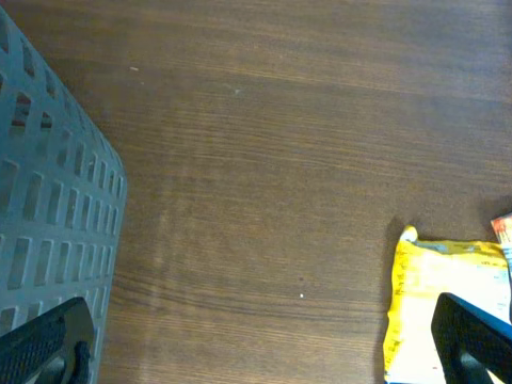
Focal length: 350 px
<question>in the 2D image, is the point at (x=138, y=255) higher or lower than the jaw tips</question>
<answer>higher</answer>
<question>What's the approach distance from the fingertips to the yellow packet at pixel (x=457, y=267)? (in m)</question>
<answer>0.206m</answer>
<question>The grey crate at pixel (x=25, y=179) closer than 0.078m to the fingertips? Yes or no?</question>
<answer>no</answer>
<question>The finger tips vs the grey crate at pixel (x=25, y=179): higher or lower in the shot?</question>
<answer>lower</answer>
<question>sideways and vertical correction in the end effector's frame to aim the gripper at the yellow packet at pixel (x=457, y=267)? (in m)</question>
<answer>0.194m to the right and 0.146m down</answer>
